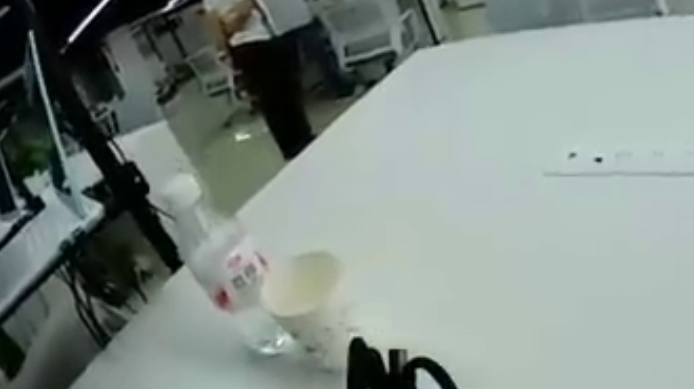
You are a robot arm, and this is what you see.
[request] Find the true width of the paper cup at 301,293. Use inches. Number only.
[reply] 2.0
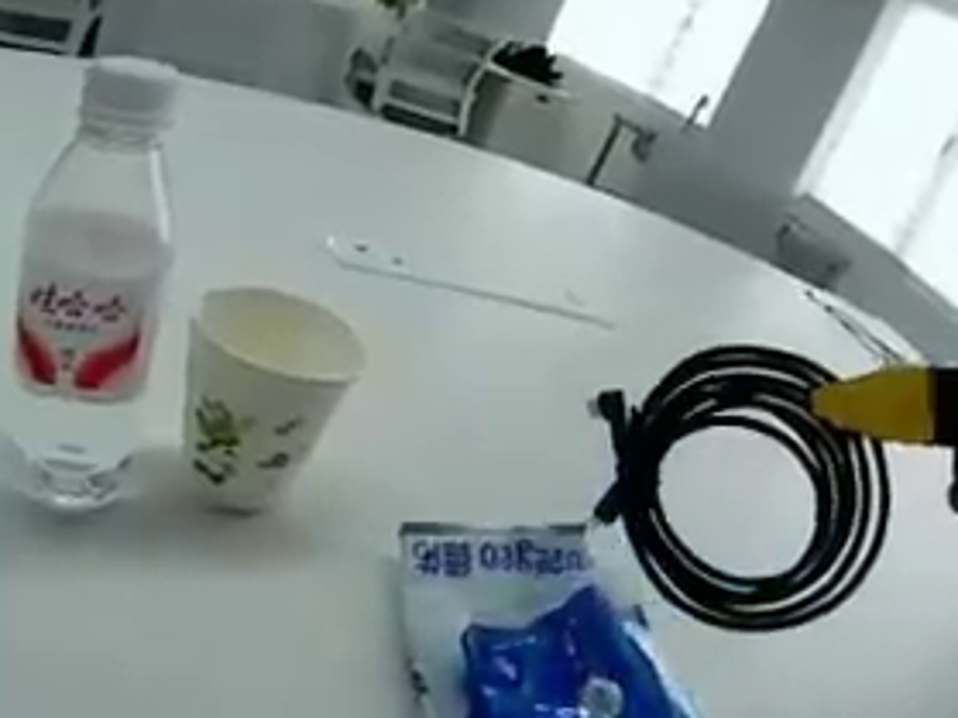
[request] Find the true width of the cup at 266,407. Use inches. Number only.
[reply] 2.3
